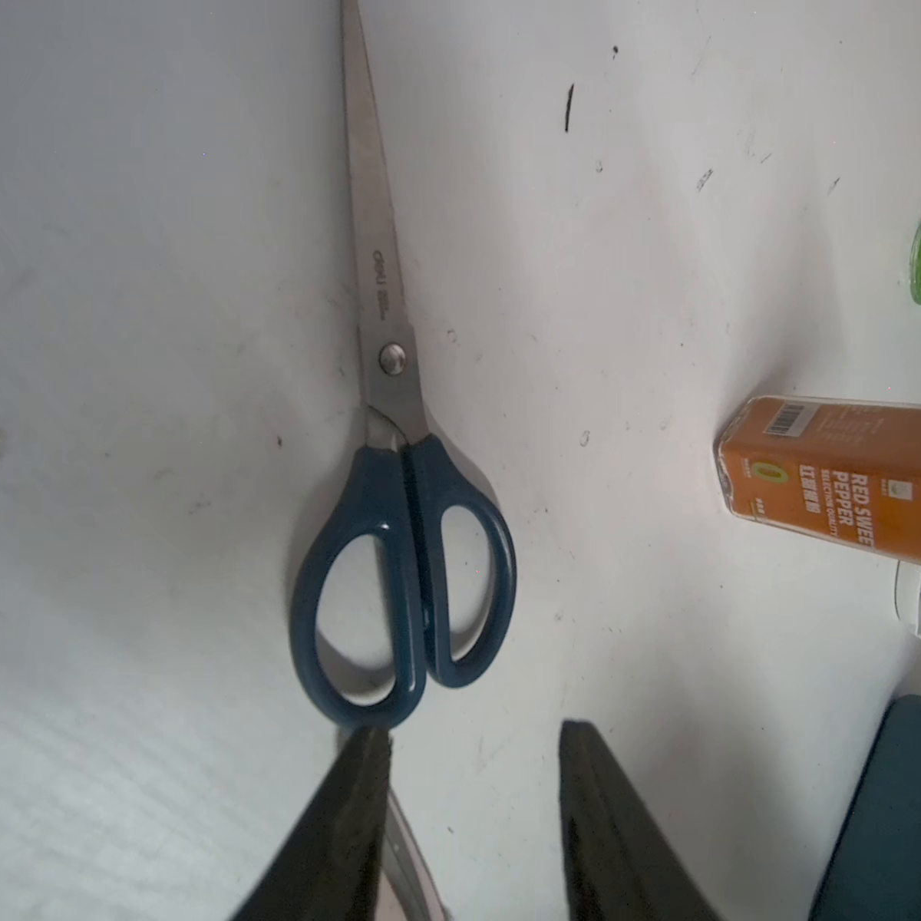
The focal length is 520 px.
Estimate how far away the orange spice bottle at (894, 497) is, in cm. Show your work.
Physical size ≈ 5.2 cm
Opposite edges: (880, 551), (918, 407)
Size in pixels = √((918 - 880)² + (551 - 407)²) = 149 px
Distance from the camera = focal length · physical size / size in pixels = 520 · 5.2 / 149 = 18.1 cm
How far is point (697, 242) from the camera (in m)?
0.205
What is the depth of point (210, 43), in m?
0.104
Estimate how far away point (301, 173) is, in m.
0.117
